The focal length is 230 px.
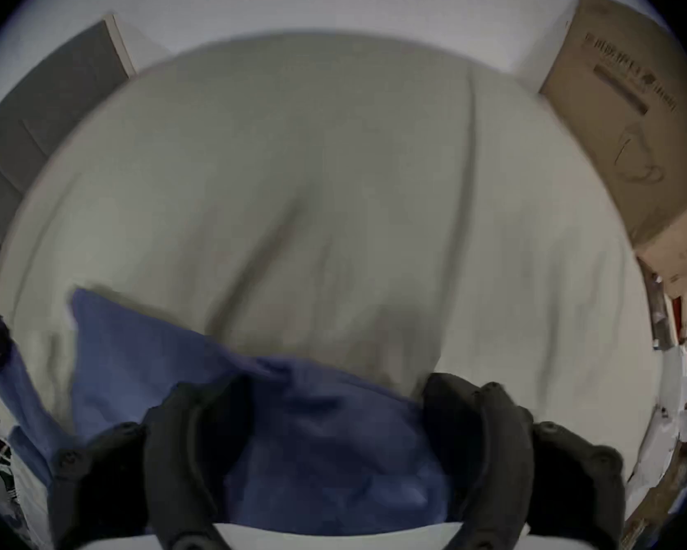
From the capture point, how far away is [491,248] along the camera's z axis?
0.122 meters

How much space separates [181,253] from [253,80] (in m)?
0.224

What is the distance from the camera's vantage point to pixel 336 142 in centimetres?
14.7

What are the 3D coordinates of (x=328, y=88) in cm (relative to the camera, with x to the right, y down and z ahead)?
(-1.3, -18.4, 18.2)

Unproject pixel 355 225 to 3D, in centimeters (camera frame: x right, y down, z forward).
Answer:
(0.6, -2.6, 12.2)

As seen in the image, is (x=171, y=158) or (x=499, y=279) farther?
(x=171, y=158)

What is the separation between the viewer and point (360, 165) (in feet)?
0.457

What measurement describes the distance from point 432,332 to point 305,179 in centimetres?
11.1

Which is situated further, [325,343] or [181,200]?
[181,200]

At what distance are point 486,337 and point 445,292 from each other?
0.108 ft

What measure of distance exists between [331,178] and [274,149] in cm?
5.1

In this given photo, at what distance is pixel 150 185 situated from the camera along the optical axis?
0.131 meters

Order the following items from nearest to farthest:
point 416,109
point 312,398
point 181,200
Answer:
1. point 312,398
2. point 181,200
3. point 416,109

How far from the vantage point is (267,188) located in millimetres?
129

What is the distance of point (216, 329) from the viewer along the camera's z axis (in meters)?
0.100

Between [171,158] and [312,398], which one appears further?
[171,158]

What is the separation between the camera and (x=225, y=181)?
131 millimetres

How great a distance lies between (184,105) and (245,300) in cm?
25.6

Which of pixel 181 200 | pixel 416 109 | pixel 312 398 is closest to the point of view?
pixel 312 398

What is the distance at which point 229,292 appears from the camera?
106 millimetres

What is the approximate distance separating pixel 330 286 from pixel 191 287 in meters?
0.073

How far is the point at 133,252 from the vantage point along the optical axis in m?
0.110

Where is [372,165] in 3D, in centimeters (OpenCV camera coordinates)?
(1.9, -7.1, 14.0)
